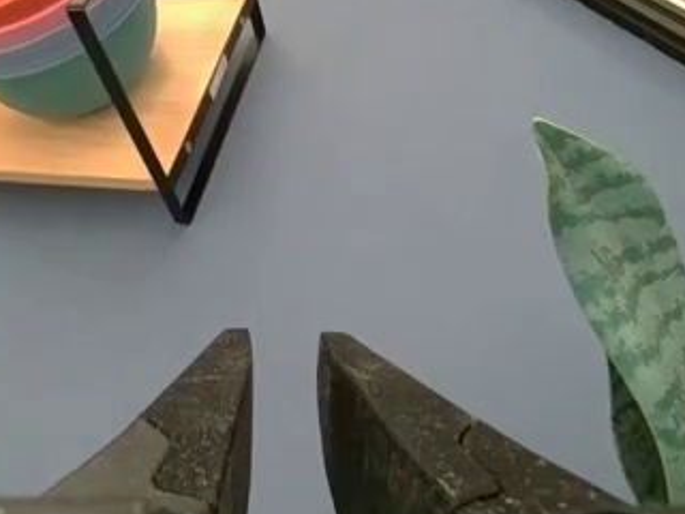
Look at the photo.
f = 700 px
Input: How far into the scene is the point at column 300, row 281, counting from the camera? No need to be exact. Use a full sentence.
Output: From where the picture was taken, the point at column 300, row 281 is about 42 cm away.
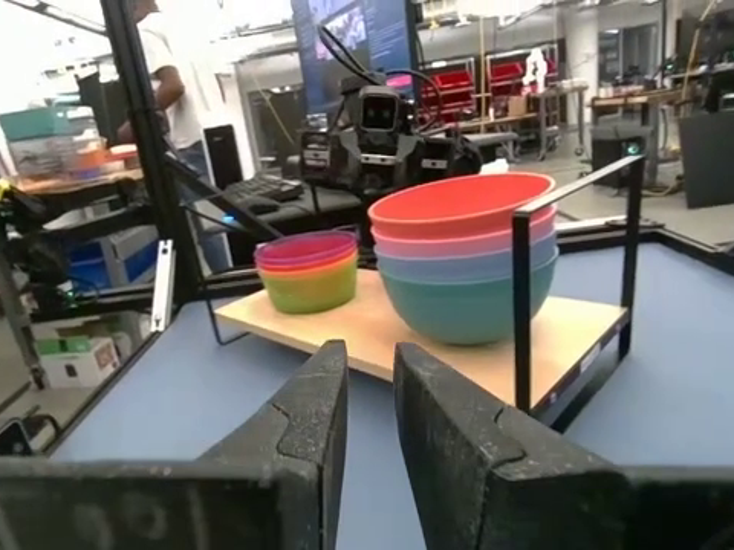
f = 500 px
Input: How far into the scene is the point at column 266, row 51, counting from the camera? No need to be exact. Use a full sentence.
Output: From where the picture was taken, the point at column 266, row 51 is about 380 cm away.
